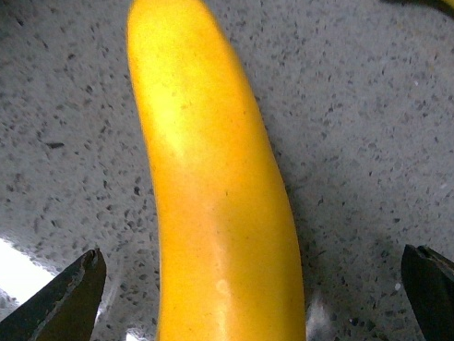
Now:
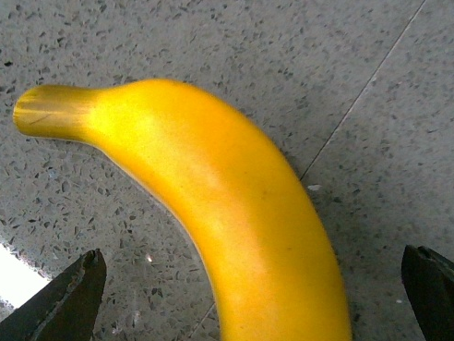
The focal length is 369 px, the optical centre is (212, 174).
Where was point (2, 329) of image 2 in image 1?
on the gripper
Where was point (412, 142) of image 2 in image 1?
out of view
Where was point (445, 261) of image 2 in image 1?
on the gripper
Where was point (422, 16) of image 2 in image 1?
out of view
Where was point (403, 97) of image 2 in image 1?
out of view
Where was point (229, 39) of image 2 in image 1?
out of view
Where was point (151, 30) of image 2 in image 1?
out of view
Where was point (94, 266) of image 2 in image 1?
on the gripper
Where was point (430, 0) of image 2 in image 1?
out of view
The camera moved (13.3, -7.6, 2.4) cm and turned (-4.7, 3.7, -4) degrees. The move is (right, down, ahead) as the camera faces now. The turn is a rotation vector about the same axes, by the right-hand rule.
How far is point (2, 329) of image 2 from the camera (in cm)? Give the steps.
Same point in image 1: it moves with the camera, so can't triangulate
Depth by eye ~ 6.9 cm
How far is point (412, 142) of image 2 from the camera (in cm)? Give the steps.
Same point in image 1: out of view, so can't triangulate
Depth by eye ~ 13.9 cm
